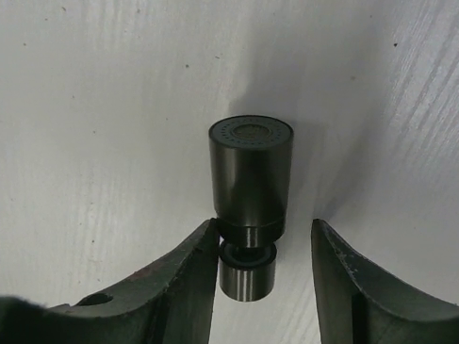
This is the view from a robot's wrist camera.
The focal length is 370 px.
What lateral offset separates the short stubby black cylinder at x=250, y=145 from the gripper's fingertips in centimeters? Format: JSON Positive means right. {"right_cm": -0.4}
